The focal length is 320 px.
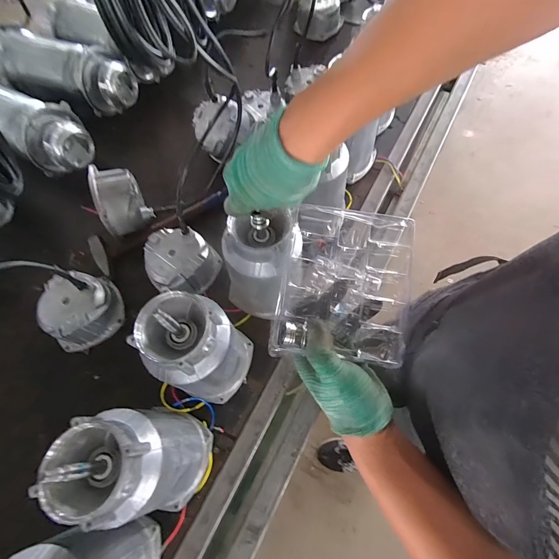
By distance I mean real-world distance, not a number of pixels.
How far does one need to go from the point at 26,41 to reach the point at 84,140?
0.31 meters

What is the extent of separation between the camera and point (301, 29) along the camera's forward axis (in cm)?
95.3

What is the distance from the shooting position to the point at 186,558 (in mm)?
470

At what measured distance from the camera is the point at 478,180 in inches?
68.00

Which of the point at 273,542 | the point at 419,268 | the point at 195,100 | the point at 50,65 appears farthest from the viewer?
the point at 419,268

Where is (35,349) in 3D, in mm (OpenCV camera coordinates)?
(-473, 136, 620)

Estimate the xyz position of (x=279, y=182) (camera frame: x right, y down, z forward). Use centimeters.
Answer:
(0.0, -9.2, 30.4)

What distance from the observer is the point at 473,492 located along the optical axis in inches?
10.60

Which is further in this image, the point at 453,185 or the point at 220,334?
the point at 453,185

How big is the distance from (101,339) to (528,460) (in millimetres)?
625

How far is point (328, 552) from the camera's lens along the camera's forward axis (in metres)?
1.10

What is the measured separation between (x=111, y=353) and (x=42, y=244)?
0.33 m

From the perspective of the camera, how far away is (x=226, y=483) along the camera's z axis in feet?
1.62

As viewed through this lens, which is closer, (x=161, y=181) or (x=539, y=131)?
(x=161, y=181)

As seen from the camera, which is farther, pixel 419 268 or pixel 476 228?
pixel 476 228

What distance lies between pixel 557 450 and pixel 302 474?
3.974 feet

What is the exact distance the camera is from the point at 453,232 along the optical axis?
1589mm

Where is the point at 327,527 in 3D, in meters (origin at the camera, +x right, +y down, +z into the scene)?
(0.168, 0.876, 1.129)

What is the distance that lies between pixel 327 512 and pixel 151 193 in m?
1.21

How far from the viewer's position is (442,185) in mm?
1728

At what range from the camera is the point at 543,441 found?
16.6 cm

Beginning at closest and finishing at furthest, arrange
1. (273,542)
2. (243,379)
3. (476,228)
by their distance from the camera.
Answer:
(243,379)
(273,542)
(476,228)

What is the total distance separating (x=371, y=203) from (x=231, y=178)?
46.0 centimetres
